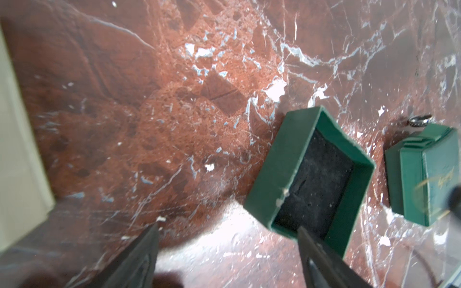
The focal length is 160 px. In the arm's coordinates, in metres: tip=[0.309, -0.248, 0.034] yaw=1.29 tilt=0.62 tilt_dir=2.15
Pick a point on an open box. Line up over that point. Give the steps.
Open box: at (309, 174)
Where the gripper would land: (216, 218)
Error right in the picture ≈ 0.068 m
Error up in the picture ≈ 0.026 m
Picture right, in the arm's axes = (cos(yaw), sin(yaw)) = (cos(1.29), sin(1.29)) = (0.277, 0.961)
Picture up, in the arm's axes = (-sin(yaw), cos(yaw)) = (-0.961, 0.277)
Move = error right * picture right + error up * picture up = 0.068 * (0.277, 0.961) + 0.026 * (-0.961, 0.277) = (-0.006, 0.073) m
New position = tip + move = (0.309, -0.248) + (-0.006, 0.073) = (0.303, -0.175) m
Distance to move = sqrt((-0.006)^2 + 0.073^2) = 0.073 m
Lined up already (within 0.02 m)? 0.073 >= 0.02, so no
